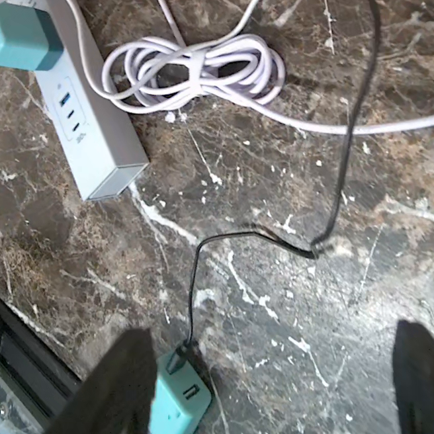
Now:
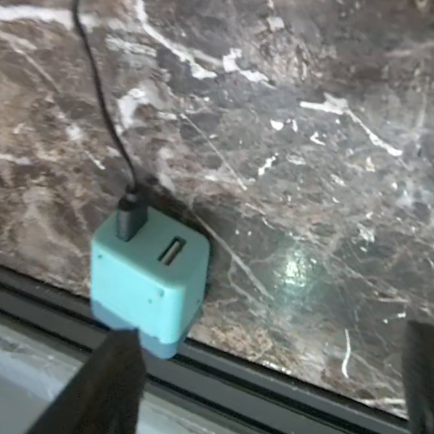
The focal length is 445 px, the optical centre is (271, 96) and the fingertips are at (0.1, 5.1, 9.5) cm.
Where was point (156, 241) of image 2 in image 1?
[184, 382]
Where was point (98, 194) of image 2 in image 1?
[157, 336]
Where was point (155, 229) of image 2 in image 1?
[186, 374]
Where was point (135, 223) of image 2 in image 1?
[178, 365]
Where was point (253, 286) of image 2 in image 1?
out of view
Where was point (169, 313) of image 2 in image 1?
[175, 431]
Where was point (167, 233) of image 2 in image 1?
[191, 380]
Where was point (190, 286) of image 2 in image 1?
[193, 419]
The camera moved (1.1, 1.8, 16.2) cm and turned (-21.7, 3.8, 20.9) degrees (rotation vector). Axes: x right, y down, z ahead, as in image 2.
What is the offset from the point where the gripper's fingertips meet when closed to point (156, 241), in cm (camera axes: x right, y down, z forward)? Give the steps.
Match in image 1: (184, 382)
Lens distortion: small, but non-square pixels can throw off triangulation
Depth by eye ≈ 16.7 cm
Right of the camera ≈ -4.3 cm
Down from the camera ≈ 5.1 cm
Offset = (right, down, depth) − fingertips = (-4.3, 5.1, 16.7) − (0.1, 5.1, 9.5) = (-4.4, 0.0, 7.2) cm
Would the fingertips close on that exact spot? no
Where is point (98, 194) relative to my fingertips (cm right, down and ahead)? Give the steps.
Match in image 1: (157, 336)
Lens distortion: small, but non-square pixels can throw off triangulation
Depth by eye ≈ 19.4 cm
Right of the camera ≈ -7.6 cm
Down from the camera ≈ 4.0 cm
Offset = (right, down, depth) − fingertips = (-7.6, 4.0, 19.4) − (0.1, 5.1, 9.5) = (-7.7, -1.1, 9.9) cm
Would the fingertips close on that exact spot? no
